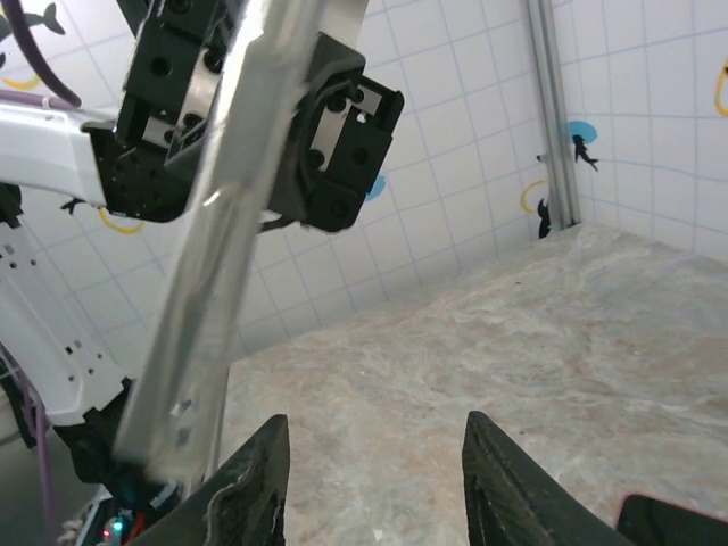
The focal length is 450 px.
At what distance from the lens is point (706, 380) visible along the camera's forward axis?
427mm

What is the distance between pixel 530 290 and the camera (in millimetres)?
674

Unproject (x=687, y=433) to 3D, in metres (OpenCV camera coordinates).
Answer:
(0.278, 0.139, 0.383)

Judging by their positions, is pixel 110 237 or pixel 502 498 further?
pixel 110 237

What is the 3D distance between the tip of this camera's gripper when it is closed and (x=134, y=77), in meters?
0.153

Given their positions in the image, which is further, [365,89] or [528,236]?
[528,236]

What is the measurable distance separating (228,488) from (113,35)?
75.4 centimetres

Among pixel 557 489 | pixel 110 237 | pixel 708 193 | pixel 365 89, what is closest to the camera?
pixel 557 489

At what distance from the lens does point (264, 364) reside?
72.2 cm

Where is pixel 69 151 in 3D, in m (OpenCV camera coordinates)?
(-0.189, -0.077, 0.279)

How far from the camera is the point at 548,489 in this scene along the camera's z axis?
0.202ft

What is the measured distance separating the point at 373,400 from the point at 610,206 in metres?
0.549

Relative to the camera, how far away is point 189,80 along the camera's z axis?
0.164 meters

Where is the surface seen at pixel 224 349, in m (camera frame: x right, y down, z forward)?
(-0.026, 0.014, 0.080)

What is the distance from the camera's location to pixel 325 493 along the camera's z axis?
44.9 cm

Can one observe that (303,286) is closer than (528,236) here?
Yes

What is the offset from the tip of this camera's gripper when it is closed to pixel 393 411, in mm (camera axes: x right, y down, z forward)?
(27, 128, 433)

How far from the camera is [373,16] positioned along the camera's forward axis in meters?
0.698

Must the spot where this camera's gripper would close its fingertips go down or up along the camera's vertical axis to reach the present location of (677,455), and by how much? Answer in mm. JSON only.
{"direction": "down", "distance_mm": 118}

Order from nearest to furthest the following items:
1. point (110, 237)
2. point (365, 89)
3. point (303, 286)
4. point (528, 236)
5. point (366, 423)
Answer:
point (365, 89) < point (366, 423) < point (110, 237) < point (303, 286) < point (528, 236)

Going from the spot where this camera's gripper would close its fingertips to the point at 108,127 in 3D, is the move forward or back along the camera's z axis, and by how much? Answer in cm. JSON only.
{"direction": "forward", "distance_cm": 17.4}

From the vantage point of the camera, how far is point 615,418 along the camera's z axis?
42.1 cm

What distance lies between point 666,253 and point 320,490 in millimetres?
583

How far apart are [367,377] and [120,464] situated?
0.302 meters

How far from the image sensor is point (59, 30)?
0.609 metres

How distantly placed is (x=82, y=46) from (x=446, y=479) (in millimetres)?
731

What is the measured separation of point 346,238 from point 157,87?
0.644 m
